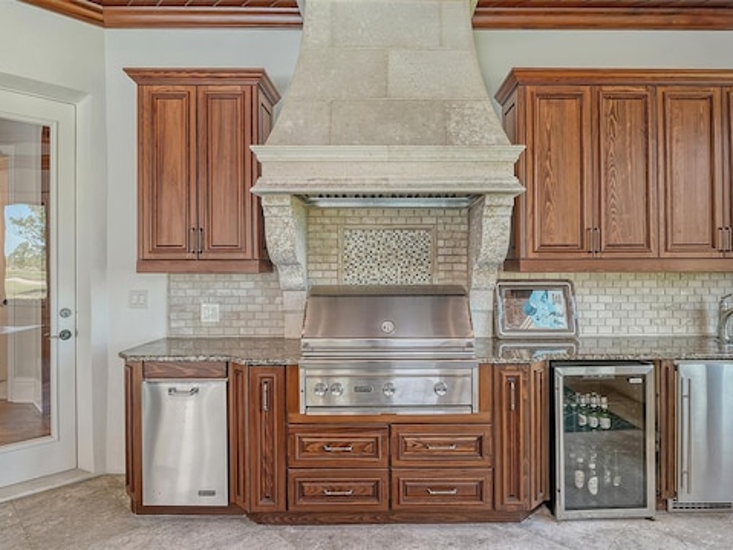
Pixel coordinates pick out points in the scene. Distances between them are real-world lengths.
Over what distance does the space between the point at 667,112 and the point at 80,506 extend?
4057 millimetres

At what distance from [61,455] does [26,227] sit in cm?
145

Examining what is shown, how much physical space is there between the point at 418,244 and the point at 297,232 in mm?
794

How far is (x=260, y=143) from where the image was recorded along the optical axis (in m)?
3.01

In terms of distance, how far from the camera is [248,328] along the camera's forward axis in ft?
10.9

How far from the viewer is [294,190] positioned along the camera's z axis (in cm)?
268

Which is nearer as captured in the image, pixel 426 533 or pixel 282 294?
pixel 426 533

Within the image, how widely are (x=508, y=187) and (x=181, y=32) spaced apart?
2404 mm

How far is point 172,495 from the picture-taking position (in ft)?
8.82

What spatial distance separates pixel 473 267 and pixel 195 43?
92.2 inches

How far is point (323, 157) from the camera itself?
262cm

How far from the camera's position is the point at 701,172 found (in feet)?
9.08

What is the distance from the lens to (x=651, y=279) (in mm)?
3152

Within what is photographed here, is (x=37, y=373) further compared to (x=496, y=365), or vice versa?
(x=37, y=373)

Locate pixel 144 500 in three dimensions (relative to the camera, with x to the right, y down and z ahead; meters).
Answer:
(-1.15, 1.18, 2.71)

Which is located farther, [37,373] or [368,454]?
[37,373]

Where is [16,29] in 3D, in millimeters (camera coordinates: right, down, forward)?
(-2047, -1441, 3117)

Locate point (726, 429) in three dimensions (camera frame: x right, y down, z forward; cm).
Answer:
(189, 81, 247)

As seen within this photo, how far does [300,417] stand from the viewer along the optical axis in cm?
259

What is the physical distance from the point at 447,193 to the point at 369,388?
1147 millimetres

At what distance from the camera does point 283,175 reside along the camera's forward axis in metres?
2.67
